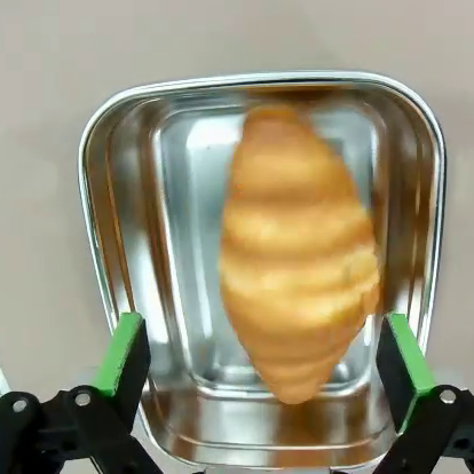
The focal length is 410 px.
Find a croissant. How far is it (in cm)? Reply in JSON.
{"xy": [300, 282], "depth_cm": 14.5}
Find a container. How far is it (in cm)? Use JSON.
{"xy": [158, 144], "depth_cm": 18.4}
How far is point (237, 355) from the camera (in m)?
0.221
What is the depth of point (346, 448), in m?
0.186
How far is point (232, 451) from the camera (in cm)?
19.0
